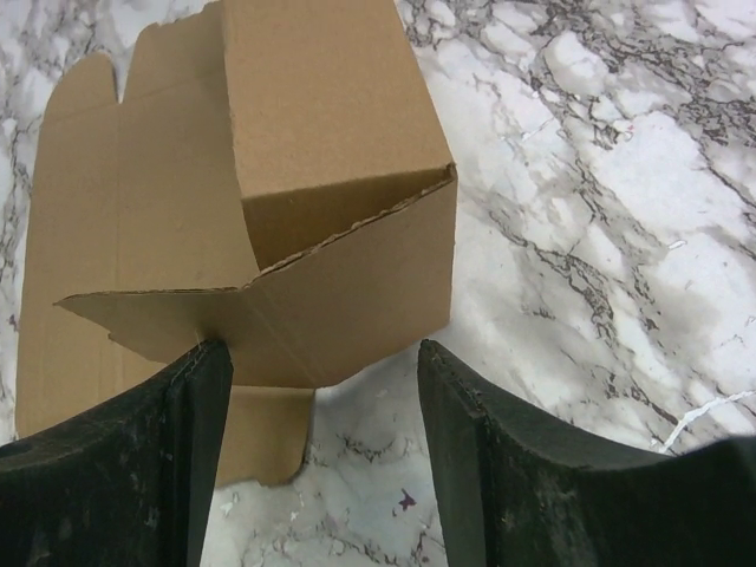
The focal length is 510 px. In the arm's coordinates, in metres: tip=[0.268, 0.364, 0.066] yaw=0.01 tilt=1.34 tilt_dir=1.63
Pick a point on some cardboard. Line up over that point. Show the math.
Cardboard: at (157, 203)
Going straight down, the gripper lands at: (327, 359)
Offset right in the image ≈ -0.096 m
Offset up in the image ≈ 0.101 m
Image right, in the arm's axes = (cos(yaw), sin(yaw)) = (cos(0.01), sin(0.01)) = (1.000, 0.010)
Image up, in the arm's axes = (-sin(yaw), cos(yaw)) = (-0.010, 1.000)
Move = offset right × image right + offset up × image up = -0.096 × (1.000, 0.010) + 0.101 × (-0.010, 1.000) = (-0.097, 0.100) m
Goal = tip + move = (0.268, 0.364) + (-0.097, 0.100) = (0.171, 0.464) m
Length of the move = √((-0.097)² + 0.100²) = 0.139 m
Lined up to begin with (within 0.02 m)? 0.139 ≥ 0.02, so no
